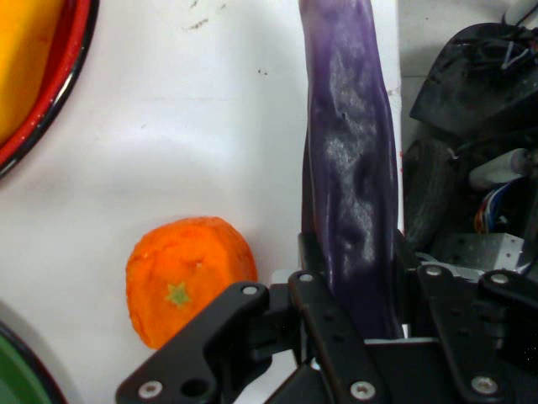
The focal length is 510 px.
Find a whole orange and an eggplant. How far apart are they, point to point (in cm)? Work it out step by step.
Whole orange: at (190, 278), depth ≈ 20.3 cm
Eggplant: at (349, 177), depth ≈ 17.6 cm
Offset across the image ≈ 7.1 cm
Depth offset = 20.3 - 17.6 = 2.7 cm
Straight-line distance = √(offset across the image² + depth offset²) = √(7.1² + 2.7²) = 7.6 cm
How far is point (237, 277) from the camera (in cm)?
21.3
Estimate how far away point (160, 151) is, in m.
0.259
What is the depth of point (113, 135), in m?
0.259
